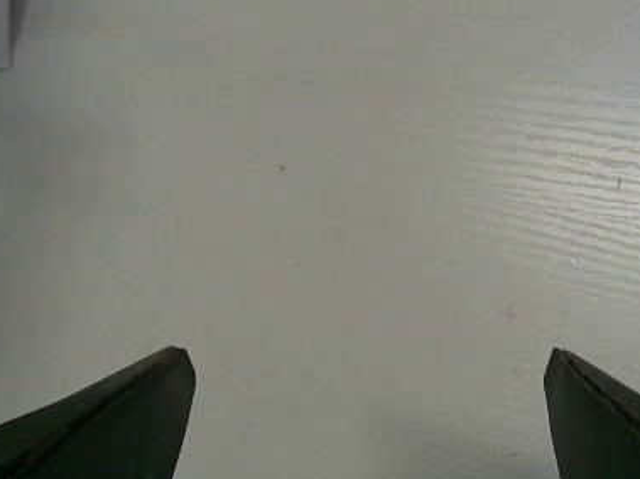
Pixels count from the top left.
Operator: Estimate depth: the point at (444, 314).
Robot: The point at (444, 314) lies at roughly 0.259 metres from the camera.
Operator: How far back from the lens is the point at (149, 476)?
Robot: Looking through the camera, the point at (149, 476) is about 0.127 metres away.
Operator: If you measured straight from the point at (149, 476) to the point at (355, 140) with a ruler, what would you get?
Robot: Going straight from the point at (149, 476) to the point at (355, 140) covers 0.195 metres.
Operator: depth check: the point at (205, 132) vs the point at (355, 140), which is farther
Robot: Checking the point at (205, 132) against the point at (355, 140), the farther from the camera turns out to be the point at (205, 132).
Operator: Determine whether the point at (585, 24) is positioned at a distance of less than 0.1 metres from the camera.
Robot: No.
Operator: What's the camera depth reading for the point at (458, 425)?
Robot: From the look of it, the point at (458, 425) is 0.249 metres from the camera.
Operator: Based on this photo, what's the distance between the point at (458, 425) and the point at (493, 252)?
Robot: The distance separating the point at (458, 425) and the point at (493, 252) is roughly 0.069 metres.
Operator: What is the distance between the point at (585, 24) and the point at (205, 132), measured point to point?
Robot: The straight-line distance between the point at (585, 24) and the point at (205, 132) is 0.189 metres.
